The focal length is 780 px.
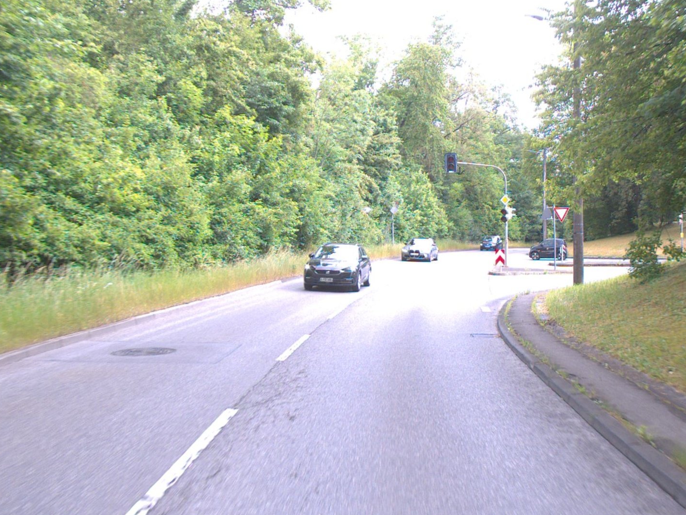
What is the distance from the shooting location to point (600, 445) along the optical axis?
242 inches

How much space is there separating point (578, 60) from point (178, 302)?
969 centimetres

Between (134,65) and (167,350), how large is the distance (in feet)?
54.1

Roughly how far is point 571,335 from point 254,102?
20.3 m

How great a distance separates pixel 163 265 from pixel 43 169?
5417 mm

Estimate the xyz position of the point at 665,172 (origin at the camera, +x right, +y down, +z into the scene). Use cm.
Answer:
(662, -166, 1570)

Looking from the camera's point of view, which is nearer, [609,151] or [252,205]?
[609,151]

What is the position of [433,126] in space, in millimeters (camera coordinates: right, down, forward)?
(8558, -11843, 73457)

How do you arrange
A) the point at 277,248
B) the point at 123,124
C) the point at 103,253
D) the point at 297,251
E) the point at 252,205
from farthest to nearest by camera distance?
the point at 297,251 → the point at 277,248 → the point at 252,205 → the point at 123,124 → the point at 103,253

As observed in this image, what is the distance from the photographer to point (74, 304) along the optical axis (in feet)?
41.8

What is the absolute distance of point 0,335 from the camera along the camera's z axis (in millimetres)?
10185

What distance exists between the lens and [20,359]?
10.1 meters

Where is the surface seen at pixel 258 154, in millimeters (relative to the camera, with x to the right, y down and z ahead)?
(-3056, -3548, 28356)

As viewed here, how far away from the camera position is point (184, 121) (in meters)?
27.0

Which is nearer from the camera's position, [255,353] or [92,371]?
[92,371]

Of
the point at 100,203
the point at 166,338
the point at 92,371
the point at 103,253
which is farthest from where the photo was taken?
the point at 100,203

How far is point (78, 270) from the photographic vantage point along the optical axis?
15.9m

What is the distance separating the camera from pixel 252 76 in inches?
1186

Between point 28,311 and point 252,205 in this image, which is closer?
point 28,311

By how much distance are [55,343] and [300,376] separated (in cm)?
401

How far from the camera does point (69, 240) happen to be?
16056 mm

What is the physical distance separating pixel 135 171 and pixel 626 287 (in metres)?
12.0

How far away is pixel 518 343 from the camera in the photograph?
1199cm
